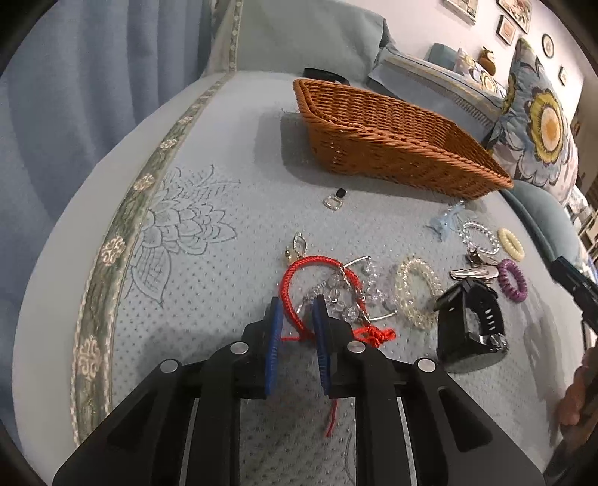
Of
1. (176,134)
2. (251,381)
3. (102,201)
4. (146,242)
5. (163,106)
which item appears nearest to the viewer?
(251,381)

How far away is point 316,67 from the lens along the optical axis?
0.791 m

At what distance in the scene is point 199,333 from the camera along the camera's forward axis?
11.1 cm

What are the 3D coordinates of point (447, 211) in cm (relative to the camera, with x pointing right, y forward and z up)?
(16.4, 21.1, 3.9)

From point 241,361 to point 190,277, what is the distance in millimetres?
80

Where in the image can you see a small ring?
[333, 202]

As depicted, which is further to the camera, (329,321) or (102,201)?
(102,201)

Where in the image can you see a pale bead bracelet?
(415, 292)

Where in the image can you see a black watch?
(467, 325)

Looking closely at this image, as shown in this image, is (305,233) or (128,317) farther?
(305,233)

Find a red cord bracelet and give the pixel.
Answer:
(310, 262)

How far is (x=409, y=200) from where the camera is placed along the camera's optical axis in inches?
8.41

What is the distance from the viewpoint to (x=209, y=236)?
15.4cm

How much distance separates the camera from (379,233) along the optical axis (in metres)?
0.176

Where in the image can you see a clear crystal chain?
(350, 314)

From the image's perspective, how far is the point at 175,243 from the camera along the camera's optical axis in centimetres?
14.6

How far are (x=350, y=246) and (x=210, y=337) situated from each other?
0.366ft

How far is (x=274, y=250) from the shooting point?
0.501 feet

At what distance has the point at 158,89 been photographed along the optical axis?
0.463 m

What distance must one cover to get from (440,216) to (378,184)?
7.4cm

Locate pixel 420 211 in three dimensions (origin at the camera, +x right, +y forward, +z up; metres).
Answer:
(0.122, 0.206, 0.036)

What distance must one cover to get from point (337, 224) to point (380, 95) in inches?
9.90
